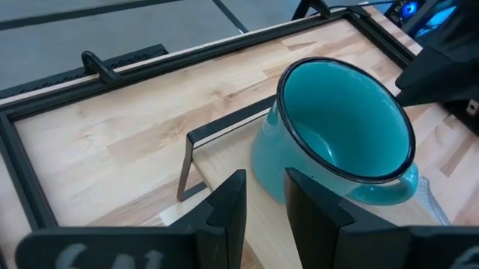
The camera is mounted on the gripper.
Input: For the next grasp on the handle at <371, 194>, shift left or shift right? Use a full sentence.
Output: In this image, the handle at <371, 194> sits on the gripper's right.
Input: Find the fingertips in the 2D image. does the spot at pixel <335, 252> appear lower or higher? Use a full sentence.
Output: The spot at pixel <335, 252> is lower in the 2D image.
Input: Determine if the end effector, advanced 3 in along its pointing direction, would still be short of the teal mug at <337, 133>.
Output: Yes
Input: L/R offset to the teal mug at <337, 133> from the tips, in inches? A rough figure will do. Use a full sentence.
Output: Lining my fingers up with the teal mug at <337, 133> takes a sideways move of 3 in right.
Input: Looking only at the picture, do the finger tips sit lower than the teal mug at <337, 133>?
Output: Yes.
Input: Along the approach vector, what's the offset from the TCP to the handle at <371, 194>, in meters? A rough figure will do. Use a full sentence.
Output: Ignoring sideways offset, the handle at <371, 194> is ahead of the fingertips along the gripper's axis by 0.07 m.
